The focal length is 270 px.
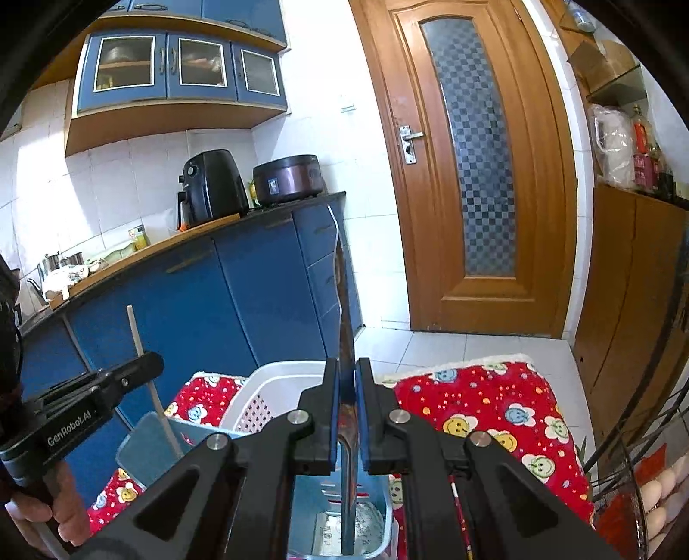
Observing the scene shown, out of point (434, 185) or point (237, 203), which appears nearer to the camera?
point (237, 203)

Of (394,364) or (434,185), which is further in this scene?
(394,364)

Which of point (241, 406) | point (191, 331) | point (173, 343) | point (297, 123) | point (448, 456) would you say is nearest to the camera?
point (448, 456)

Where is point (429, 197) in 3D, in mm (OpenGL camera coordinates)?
(375, 455, -1076)

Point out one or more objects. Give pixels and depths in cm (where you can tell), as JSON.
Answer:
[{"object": "eggs", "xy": [655, 494]}, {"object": "light-blue plastic bin", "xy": [383, 521]}, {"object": "steel knife", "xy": [345, 345], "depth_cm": 11.9}]

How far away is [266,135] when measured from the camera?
1.28m

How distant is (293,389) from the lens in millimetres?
298

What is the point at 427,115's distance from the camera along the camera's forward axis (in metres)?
0.90

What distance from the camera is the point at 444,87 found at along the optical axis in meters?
0.81

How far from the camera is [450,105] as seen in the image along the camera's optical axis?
0.84 m

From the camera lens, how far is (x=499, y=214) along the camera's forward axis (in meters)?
0.97

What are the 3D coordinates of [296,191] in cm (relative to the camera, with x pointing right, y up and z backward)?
(-21.0, 46.3, -105.5)

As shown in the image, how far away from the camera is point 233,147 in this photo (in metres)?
1.21

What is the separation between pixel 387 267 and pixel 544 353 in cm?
93.5

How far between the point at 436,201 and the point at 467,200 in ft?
0.47

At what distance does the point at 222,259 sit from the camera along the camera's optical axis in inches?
27.64

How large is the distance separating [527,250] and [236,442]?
1.27 m

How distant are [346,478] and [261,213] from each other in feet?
2.71
